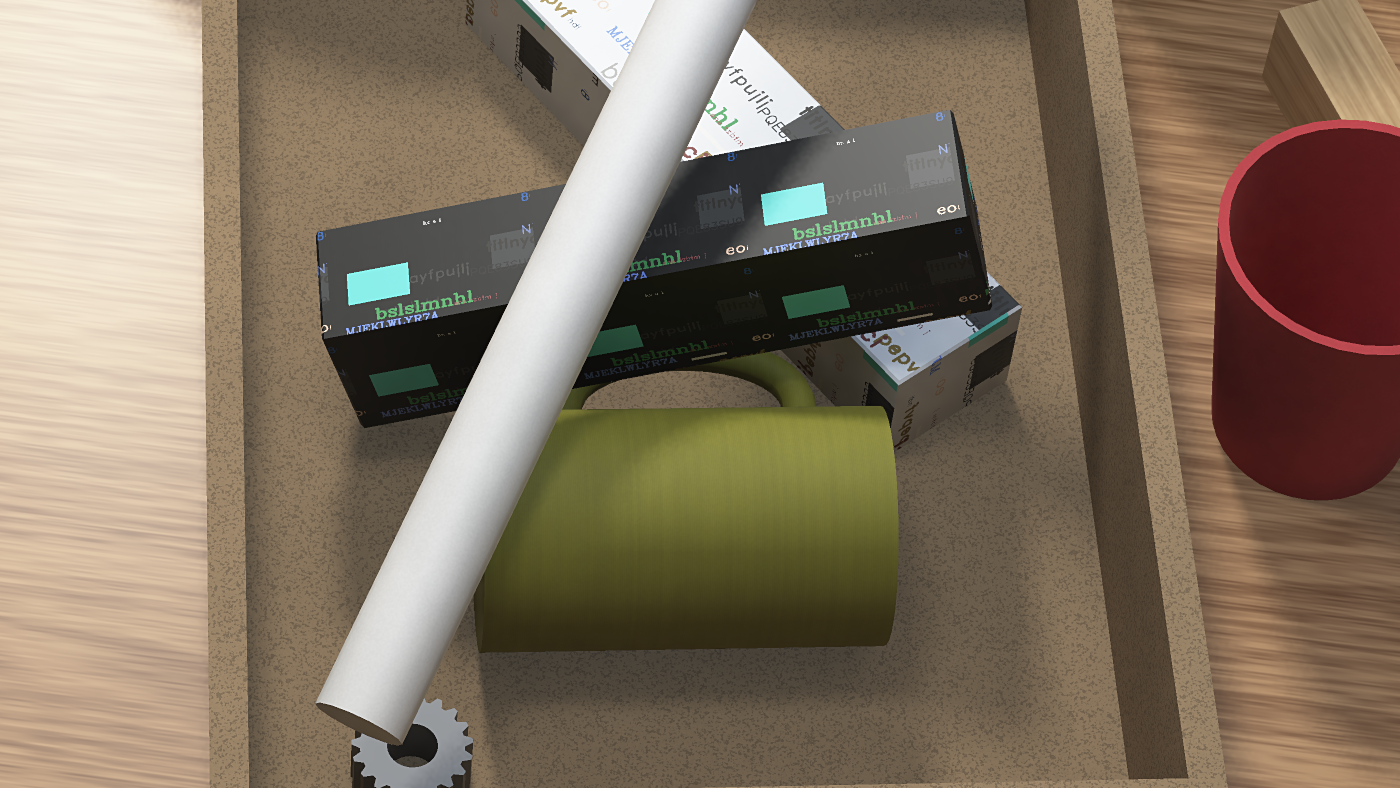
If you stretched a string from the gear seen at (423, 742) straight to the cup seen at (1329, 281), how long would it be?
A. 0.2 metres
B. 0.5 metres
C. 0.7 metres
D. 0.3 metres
D. 0.3 metres
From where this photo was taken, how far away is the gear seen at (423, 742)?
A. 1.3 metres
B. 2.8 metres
A. 1.3 metres
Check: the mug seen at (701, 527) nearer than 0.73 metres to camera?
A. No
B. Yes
A. No
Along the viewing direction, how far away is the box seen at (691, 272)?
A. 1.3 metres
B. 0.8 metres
A. 1.3 metres
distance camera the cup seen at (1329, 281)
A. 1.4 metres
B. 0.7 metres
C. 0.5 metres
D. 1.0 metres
A. 1.4 metres
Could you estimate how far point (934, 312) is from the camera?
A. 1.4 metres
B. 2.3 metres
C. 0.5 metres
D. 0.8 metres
A. 1.4 metres
